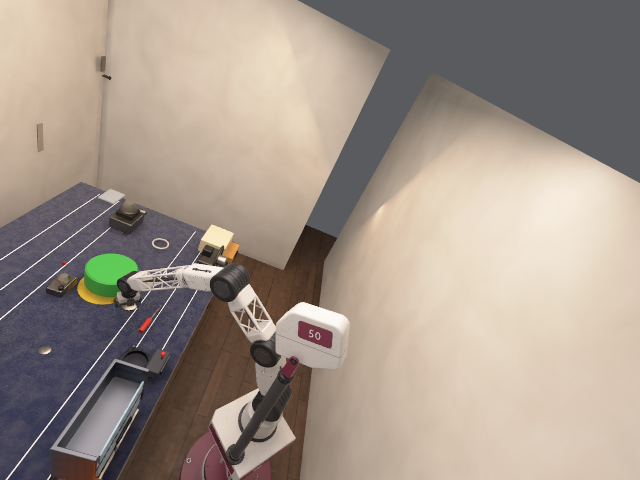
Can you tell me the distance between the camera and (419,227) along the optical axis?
6.648 ft

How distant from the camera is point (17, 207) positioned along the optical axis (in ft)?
8.32

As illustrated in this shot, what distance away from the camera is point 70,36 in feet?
7.79

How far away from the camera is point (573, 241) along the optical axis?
38.84 inches

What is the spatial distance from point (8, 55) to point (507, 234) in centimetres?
287.8

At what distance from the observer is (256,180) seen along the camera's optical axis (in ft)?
10.84

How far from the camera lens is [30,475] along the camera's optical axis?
1.22 metres

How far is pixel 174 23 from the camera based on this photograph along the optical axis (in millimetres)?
2636

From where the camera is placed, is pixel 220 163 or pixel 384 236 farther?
pixel 220 163

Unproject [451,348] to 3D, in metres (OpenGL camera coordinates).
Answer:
(0.519, -0.428, -1.315)

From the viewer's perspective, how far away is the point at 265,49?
268.5cm

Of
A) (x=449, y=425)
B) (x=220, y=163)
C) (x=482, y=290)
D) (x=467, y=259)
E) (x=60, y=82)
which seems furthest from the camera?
(x=220, y=163)

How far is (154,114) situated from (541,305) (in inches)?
128.46

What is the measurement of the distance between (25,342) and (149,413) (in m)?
0.66

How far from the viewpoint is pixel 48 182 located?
2756 mm

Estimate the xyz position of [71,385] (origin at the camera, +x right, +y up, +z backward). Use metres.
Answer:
(-1.107, -0.648, -1.483)

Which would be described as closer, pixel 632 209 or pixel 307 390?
pixel 632 209

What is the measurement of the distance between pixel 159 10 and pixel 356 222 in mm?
2485

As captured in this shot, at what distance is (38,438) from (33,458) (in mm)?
70

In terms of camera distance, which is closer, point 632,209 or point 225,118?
point 632,209

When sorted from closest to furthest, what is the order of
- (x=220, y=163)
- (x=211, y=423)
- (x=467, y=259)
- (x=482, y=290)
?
(x=482, y=290) → (x=467, y=259) → (x=211, y=423) → (x=220, y=163)

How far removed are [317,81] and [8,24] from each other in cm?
197.1

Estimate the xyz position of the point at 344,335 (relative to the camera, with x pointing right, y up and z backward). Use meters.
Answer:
(0.075, -0.292, -1.018)
